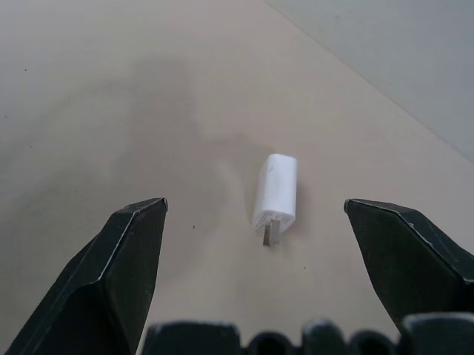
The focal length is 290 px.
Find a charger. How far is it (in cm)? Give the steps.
Location: (276, 191)
Edges: (269, 246), (284, 154)
Span in the image = √((284 − 269)² + (246 − 154)²) = 93 px
True span ≈ 7.1 cm
Depth = focal length × true span / span in the image = 290 × 7.1 / 93 = 22.1 cm
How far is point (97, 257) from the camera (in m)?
0.063
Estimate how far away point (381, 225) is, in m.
0.081
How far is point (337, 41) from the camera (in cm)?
38.9
